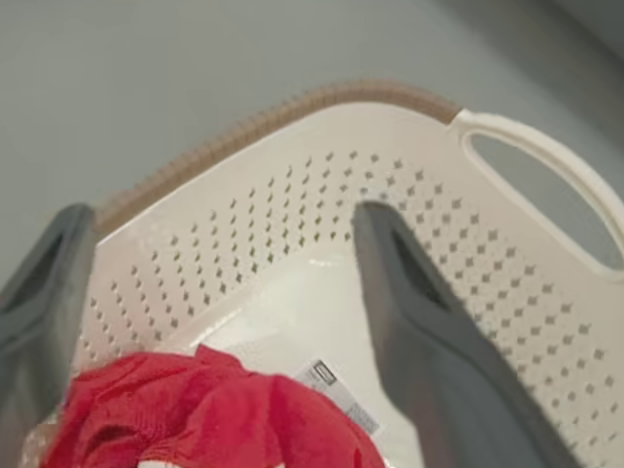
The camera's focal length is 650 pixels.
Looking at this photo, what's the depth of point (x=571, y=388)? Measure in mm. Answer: 345
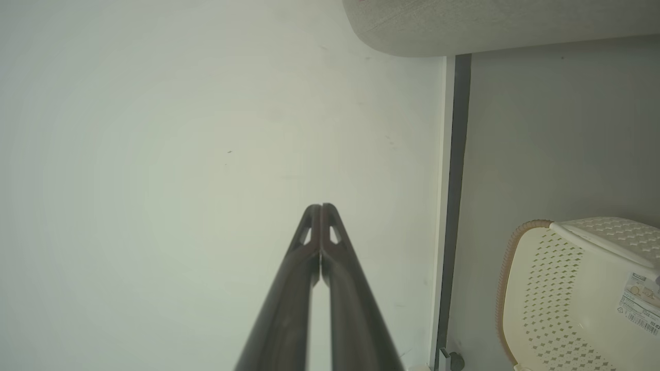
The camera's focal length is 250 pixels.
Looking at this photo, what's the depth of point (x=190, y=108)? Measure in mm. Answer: 511
